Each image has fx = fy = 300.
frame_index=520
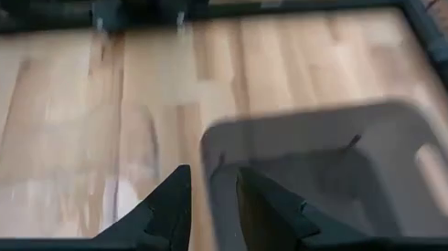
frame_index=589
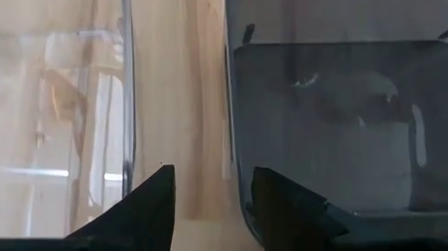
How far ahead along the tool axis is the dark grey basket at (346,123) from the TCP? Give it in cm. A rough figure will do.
Approximately 9 centimeters.
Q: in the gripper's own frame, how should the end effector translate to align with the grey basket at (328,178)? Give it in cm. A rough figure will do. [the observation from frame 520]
Move 13 centimeters right and 10 centimeters down.
